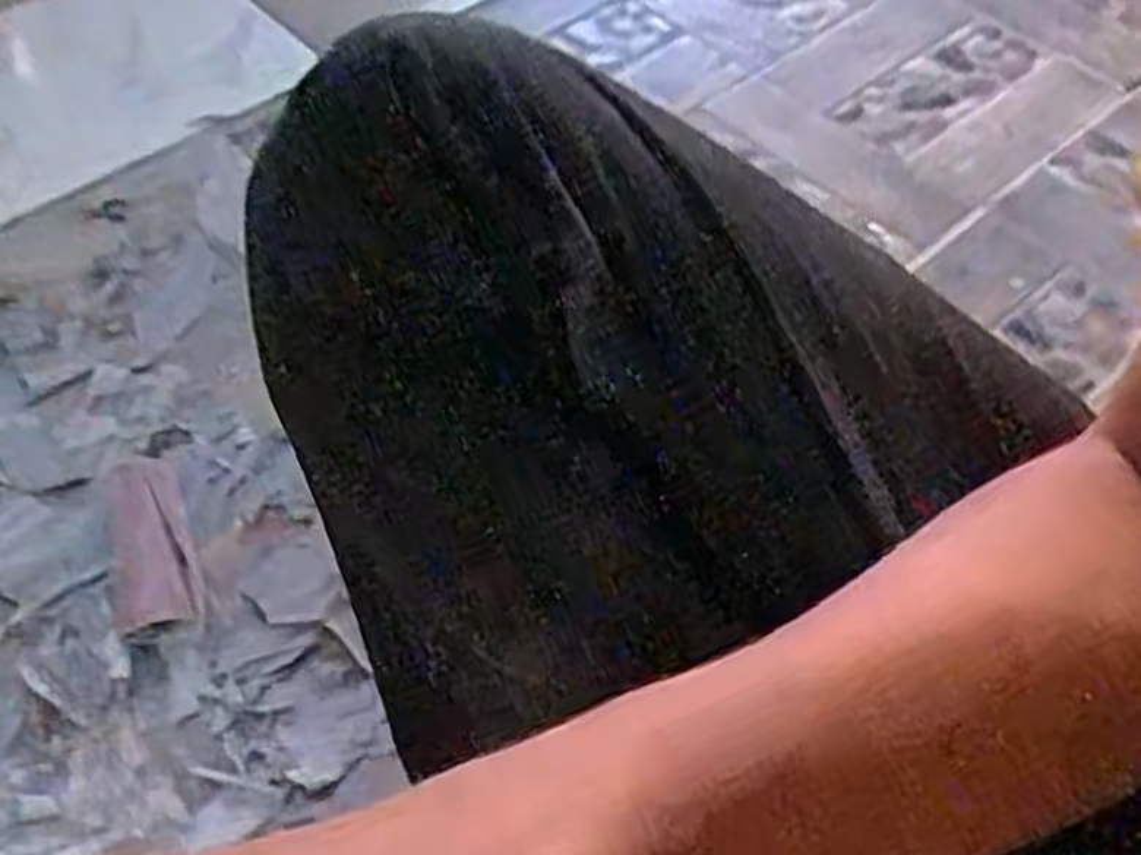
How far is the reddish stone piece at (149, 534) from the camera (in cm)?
58.0
